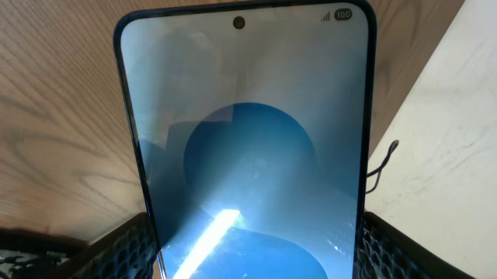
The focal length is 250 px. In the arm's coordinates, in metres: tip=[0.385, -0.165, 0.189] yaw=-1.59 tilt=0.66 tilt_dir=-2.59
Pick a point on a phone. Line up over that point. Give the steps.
Phone: at (245, 73)
Going straight down, the gripper lands at: (247, 228)
Gap right in the image ≈ 0.012 m
Gap up in the image ≈ 0.048 m
Image right, in the arm's axes = (cos(yaw), sin(yaw)) = (cos(-1.59), sin(-1.59)) = (-0.019, -1.000)
Image up, in the arm's axes = (-sin(yaw), cos(yaw)) = (1.000, -0.019)
Move = gap right × image right + gap up × image up = 0.012 × (-0.019, -1.000) + 0.048 × (1.000, -0.019) = (0.048, -0.013) m
Goal = tip + move = (0.385, -0.165) + (0.048, -0.013) = (0.433, -0.178) m
Distance to move = √(0.048² + (-0.013)²) = 0.050 m
Lined up before moving (within 0.02 m)? 0.050 ≥ 0.02, so no
